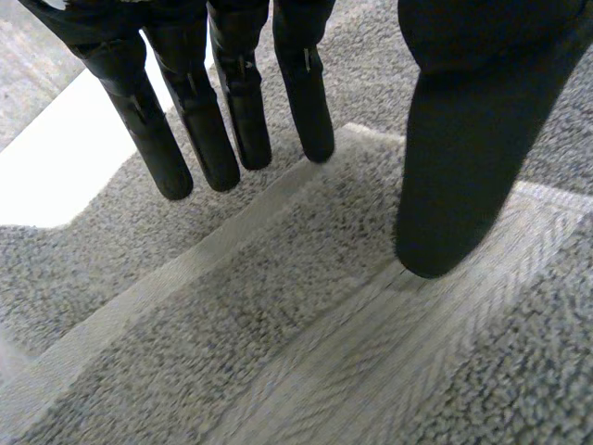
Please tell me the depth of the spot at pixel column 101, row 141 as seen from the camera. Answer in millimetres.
352
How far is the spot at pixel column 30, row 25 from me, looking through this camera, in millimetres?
454
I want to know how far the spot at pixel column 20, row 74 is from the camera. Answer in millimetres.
458
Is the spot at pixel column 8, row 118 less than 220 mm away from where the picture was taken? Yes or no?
No.
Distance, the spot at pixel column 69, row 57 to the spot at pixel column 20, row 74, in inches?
2.6
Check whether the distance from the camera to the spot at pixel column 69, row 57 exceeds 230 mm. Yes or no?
Yes.
